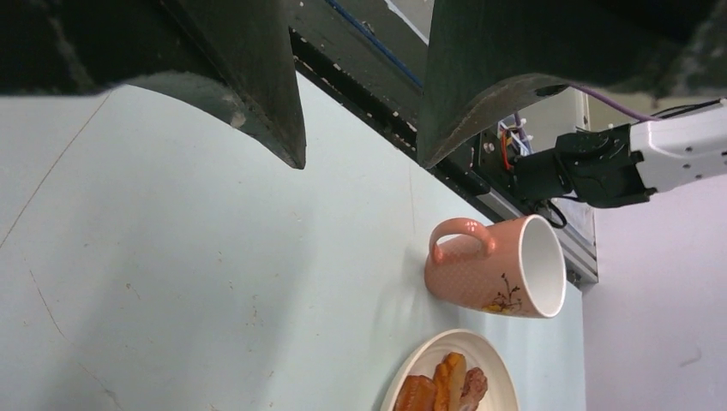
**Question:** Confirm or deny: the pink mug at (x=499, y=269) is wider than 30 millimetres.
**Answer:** Yes.

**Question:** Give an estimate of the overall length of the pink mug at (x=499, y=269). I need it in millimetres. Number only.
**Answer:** 120

